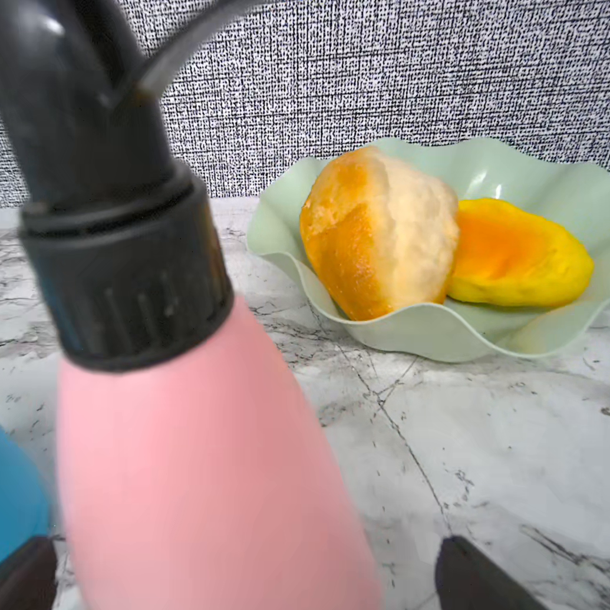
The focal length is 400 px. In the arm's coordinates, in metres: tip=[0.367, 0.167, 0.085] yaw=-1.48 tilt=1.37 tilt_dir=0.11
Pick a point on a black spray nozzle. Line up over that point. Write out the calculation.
Black spray nozzle: at (40, 116)
Where the gripper would land: (251, 563)
Error right in the image: about -0.018 m
Error up in the image: about 0.015 m
Image right, in the arm's axes = (cos(yaw), sin(yaw)) = (cos(-1.48), sin(-1.48)) = (0.091, -0.996)
Image up, in the arm's axes = (-sin(yaw), cos(yaw)) = (0.996, 0.091)
Move = error right * image right + error up * image up = -0.018 * (0.091, -0.996) + 0.015 * (0.996, 0.091) = (0.013, 0.019) m
Goal = tip + move = (0.367, 0.167) + (0.013, 0.019) = (0.380, 0.186) m
Distance to move = sqrt(0.013^2 + 0.019^2) = 0.023 m
Lined up already (within 0.02 m)? 0.023 >= 0.02, so no
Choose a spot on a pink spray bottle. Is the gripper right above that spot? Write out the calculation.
Pink spray bottle: at (205, 485)
Where the gripper would land: (251, 563)
Error right in the image: about -0.005 m
Error up in the image: about -0.001 m
Image right, in the arm's axes = (cos(yaw), sin(yaw)) = (cos(-1.48), sin(-1.48)) = (0.091, -0.996)
Image up, in the arm's axes = (-sin(yaw), cos(yaw)) = (0.996, 0.091)
Move = error right * image right + error up * image up = -0.005 * (0.091, -0.996) + (-0.001) * (0.996, 0.091) = (-0.001, 0.005) m
Goal = tip + move = (0.367, 0.167) + (-0.001, 0.005) = (0.366, 0.172) m
Distance to move = sqrt((-0.001)^2 + 0.005^2) = 0.005 m
Lined up (within 0.02 m)? 0.005 < 0.02, so yes
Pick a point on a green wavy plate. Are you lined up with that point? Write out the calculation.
Green wavy plate: at (586, 196)
Where the gripper would land: (251, 563)
Error right in the image: about 0.209 m
Error up in the image: about 0.204 m
Image right, in the arm's axes = (cos(yaw), sin(yaw)) = (cos(-1.48), sin(-1.48)) = (0.091, -0.996)
Image up, in the arm's axes = (-sin(yaw), cos(yaw)) = (0.996, 0.091)
Move = error right * image right + error up * image up = 0.209 * (0.091, -0.996) + 0.204 * (0.996, 0.091) = (0.222, -0.190) m
Goal = tip + move = (0.367, 0.167) + (0.222, -0.190) = (0.589, -0.023) m
Distance to move = sqrt(0.222^2 + (-0.190)^2) = 0.292 m
Lined up (within 0.02 m)? 0.292 >= 0.02, so no
